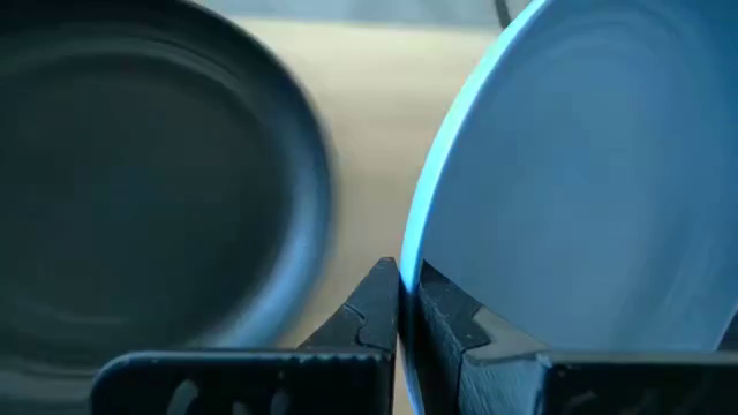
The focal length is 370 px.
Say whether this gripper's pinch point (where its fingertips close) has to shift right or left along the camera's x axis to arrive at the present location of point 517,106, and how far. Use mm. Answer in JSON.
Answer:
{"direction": "right", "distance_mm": 35}

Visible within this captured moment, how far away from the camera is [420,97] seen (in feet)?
0.804

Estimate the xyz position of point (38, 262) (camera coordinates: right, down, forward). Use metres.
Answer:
(-0.154, 0.024, 0.171)

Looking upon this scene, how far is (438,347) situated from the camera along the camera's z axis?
0.071 metres

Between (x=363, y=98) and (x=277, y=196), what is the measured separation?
82mm

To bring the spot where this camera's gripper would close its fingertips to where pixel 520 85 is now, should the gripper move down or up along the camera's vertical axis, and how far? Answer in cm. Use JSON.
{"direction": "up", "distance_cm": 5.7}

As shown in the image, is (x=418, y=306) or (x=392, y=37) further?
(x=392, y=37)

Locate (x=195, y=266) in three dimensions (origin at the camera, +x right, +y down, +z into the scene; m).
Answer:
(-0.089, 0.028, 0.188)

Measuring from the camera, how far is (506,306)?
135 mm

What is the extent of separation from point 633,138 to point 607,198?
0.025m

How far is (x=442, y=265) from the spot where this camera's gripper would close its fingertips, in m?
0.012

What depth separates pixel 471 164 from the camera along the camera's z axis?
0.111 meters

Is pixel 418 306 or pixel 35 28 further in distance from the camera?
pixel 35 28

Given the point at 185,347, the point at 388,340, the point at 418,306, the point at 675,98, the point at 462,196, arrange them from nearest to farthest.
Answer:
the point at 388,340 < the point at 418,306 < the point at 462,196 < the point at 675,98 < the point at 185,347

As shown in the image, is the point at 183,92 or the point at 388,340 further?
the point at 183,92

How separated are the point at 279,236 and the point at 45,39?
153 mm

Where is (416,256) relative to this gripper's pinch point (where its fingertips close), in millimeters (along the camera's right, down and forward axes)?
(1, -8, -22)

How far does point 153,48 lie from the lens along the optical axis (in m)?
0.200

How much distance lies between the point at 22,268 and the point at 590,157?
0.247m

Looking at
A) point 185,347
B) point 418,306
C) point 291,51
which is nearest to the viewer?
point 418,306

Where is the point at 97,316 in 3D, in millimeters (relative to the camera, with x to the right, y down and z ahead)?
(-128, 49, 173)

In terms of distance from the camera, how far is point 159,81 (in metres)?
0.200

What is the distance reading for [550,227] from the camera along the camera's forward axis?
0.454ft

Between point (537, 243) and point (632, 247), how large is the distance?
5.8 centimetres

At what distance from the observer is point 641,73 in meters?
0.135

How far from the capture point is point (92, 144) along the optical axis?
186 millimetres

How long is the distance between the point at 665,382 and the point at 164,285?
19.7cm
